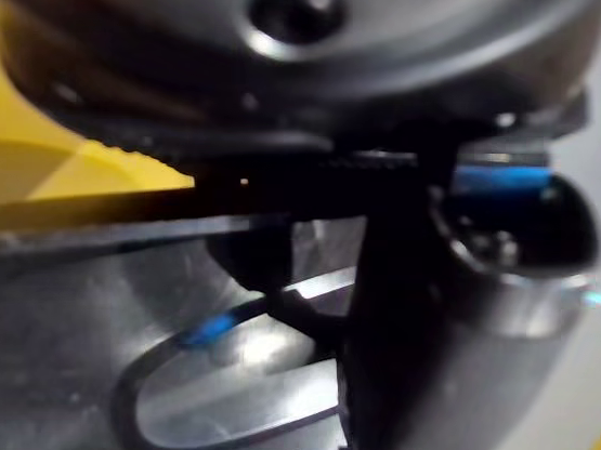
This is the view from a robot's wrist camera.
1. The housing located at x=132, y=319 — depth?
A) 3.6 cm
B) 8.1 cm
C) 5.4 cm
B
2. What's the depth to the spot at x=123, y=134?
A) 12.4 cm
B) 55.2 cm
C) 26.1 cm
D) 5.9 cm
D
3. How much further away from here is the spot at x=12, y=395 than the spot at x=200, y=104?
2.6 cm
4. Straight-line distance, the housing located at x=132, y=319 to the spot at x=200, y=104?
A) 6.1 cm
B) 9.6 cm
A
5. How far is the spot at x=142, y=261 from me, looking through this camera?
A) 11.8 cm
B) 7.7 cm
B
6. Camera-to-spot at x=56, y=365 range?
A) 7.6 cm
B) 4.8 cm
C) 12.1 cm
A
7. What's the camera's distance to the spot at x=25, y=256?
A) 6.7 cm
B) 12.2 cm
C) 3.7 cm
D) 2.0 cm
A
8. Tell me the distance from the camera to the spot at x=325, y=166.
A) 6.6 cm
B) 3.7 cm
A
